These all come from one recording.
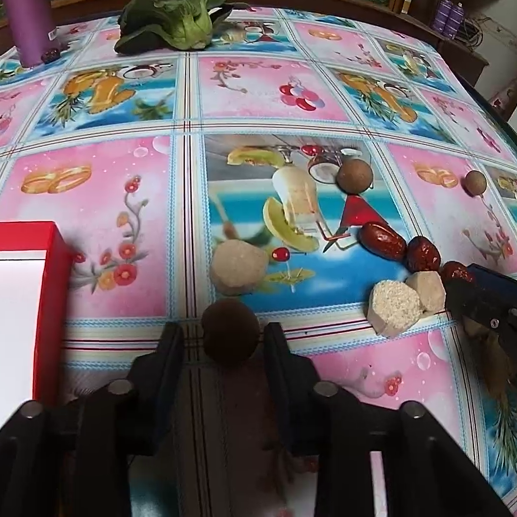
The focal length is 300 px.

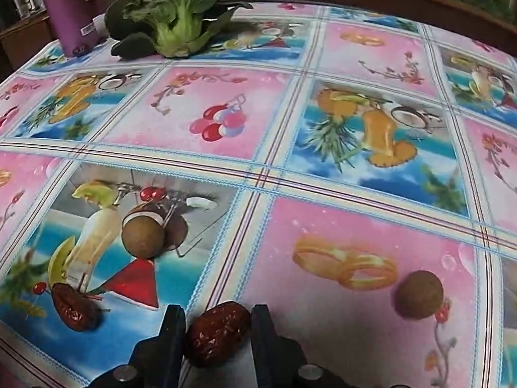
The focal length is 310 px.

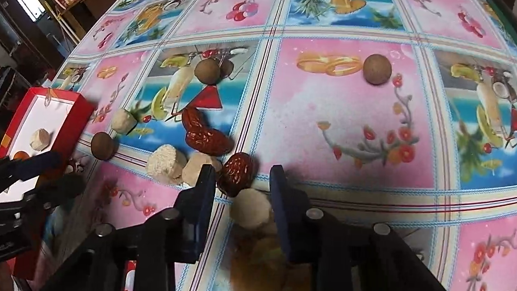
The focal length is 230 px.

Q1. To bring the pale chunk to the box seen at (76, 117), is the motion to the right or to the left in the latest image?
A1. left

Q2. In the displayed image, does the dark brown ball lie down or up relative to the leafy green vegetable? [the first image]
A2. down

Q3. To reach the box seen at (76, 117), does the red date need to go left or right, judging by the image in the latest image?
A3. left

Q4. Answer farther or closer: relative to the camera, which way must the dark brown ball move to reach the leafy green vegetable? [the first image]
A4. farther

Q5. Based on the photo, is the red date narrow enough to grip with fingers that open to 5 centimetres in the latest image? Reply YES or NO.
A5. YES.

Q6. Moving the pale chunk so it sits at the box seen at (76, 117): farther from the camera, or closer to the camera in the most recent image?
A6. farther

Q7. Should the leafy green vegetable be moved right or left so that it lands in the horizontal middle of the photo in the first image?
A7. right

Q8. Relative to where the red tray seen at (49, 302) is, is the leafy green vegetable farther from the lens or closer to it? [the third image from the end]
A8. farther

